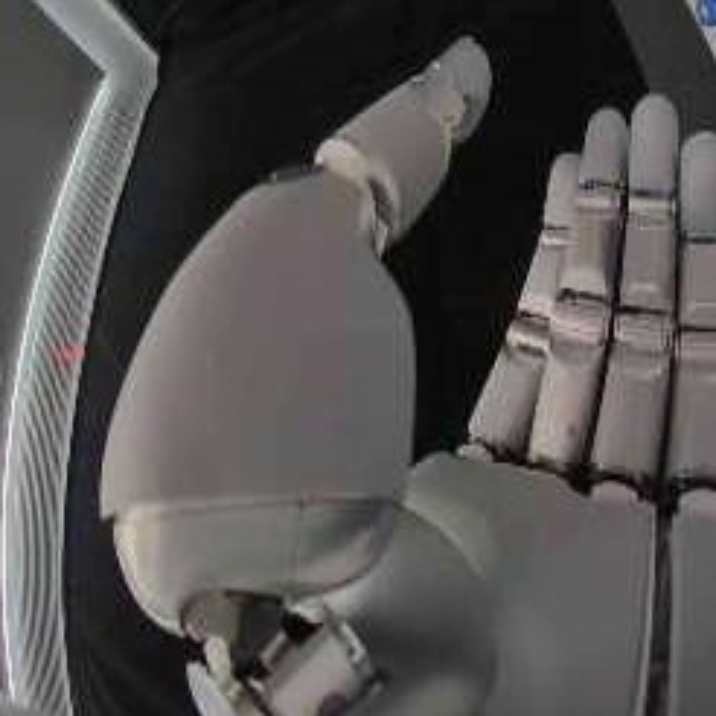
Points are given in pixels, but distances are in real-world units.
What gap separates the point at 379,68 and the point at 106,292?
118.0cm

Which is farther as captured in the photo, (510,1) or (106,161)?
(106,161)

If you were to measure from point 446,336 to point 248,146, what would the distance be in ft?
2.344

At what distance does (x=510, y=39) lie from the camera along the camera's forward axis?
676mm

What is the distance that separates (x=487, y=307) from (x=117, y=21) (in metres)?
1.664

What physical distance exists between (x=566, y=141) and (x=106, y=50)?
1.665m

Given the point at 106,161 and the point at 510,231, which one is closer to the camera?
the point at 510,231

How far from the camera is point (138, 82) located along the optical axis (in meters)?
1.350

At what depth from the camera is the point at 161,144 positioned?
128.0 cm

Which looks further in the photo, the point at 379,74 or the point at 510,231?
the point at 379,74

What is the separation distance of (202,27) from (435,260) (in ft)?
4.266

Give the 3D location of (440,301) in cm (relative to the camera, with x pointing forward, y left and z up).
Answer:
(71.0, -15.1, 8.2)

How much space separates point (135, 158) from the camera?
1.372m

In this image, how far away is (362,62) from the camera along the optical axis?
0.862 m

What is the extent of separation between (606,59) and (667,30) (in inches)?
19.57

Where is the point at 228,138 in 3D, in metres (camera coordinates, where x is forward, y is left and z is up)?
(1.077, 0.405, 0.496)

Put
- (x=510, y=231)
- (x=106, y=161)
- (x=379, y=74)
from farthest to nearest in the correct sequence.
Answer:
(x=106, y=161)
(x=379, y=74)
(x=510, y=231)

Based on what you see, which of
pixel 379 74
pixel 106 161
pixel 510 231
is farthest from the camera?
pixel 106 161

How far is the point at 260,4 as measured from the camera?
111.9cm

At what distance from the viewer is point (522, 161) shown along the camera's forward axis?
0.655m

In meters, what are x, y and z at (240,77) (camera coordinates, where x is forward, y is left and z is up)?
(1.100, 0.406, 0.681)

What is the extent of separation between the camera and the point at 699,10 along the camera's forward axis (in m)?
0.121

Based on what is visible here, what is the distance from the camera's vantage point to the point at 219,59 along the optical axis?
1.179 metres
